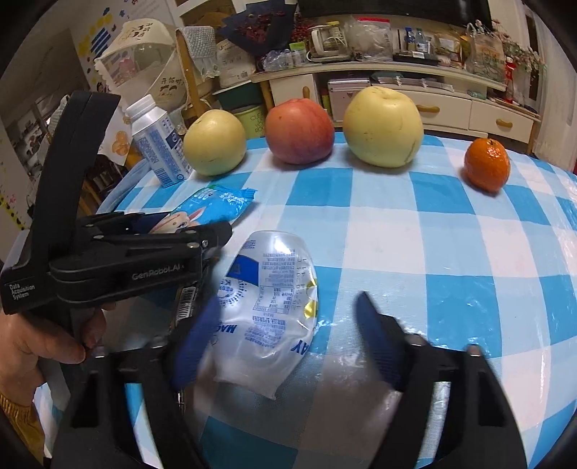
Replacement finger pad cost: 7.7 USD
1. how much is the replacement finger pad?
7.7 USD
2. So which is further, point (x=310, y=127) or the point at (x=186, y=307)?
point (x=310, y=127)
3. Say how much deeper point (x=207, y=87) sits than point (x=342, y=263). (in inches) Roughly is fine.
37
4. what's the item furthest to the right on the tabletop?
It's a small orange citrus fruit, like a mandarin.
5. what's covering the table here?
A blue and white checkered tablecloth.
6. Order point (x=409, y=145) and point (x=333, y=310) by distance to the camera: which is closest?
point (x=333, y=310)
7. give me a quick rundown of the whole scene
A hand is holding a black gripper over a table with a blue and white checked cloth. There's a clear plastic package with printed labels in the middle, with a blue packet, a white bottle and a row of round fruit behind it. A cluttered sideboard with drawers stands in the background.
